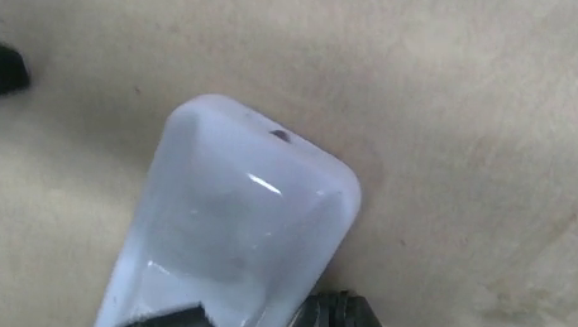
how far away is the point at column 89, row 90 from the camera in this shot
Answer: 151 millimetres
I'd like the distance from the camera to the point at column 397, row 77.
Answer: 124 millimetres
I'd like the distance from the camera to the point at column 184, row 35.
Answer: 138 millimetres
farther from camera: the point at column 343, row 38 or the point at column 163, row 280?
Answer: the point at column 163, row 280
closer one? the point at column 53, row 313 / the point at column 447, row 109
Answer: the point at column 447, row 109
The point at column 184, row 35 and the point at column 397, row 77: distance?
Answer: 52 millimetres
Not the pixel distance, the real one: how far is the point at column 53, row 313 from the point at column 163, row 280?
Answer: 59 millimetres
